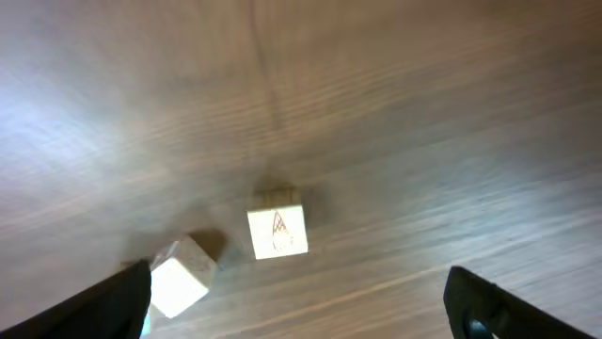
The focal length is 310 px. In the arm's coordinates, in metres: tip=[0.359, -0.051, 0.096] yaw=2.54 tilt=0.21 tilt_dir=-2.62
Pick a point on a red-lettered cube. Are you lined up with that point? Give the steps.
Red-lettered cube: pixel (278, 232)
Where the gripper would land: (284, 194)
Offset right in the image: about -0.003 m
Offset up in the image: about -0.018 m
Image right, in the arm's axes = (cos(yaw), sin(yaw)) = (cos(2.54), sin(2.54)) = (-0.824, 0.566)
Image up, in the arm's axes = (-sin(yaw), cos(yaw)) = (-0.566, -0.824)
Move = offset right * image right + offset up * image up = -0.003 * (-0.824, 0.566) + (-0.018) * (-0.566, -0.824) = (0.013, 0.013) m
New position = tip + move = (0.359, -0.051) + (0.013, 0.013) = (0.372, -0.038) m
Distance to move = sqrt(0.013^2 + 0.013^2) = 0.018 m
Lined up (within 0.02 m)? 0.018 < 0.02, so yes
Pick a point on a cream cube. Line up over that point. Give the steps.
Cream cube: pixel (182, 273)
Where the gripper would land: (284, 194)
Offset right in the image: about -0.059 m
Offset up in the image: about -0.043 m
Image right, in the arm's axes = (cos(yaw), sin(yaw)) = (cos(2.54), sin(2.54)) = (-0.824, 0.566)
Image up, in the arm's axes = (-sin(yaw), cos(yaw)) = (-0.566, -0.824)
Move = offset right * image right + offset up * image up = -0.059 * (-0.824, 0.566) + (-0.043) * (-0.566, -0.824) = (0.073, 0.002) m
New position = tip + move = (0.359, -0.051) + (0.073, 0.002) = (0.432, -0.049) m
Distance to move = sqrt(0.073^2 + 0.002^2) = 0.073 m
Already lined up (within 0.02 m)? 0.073 >= 0.02, so no
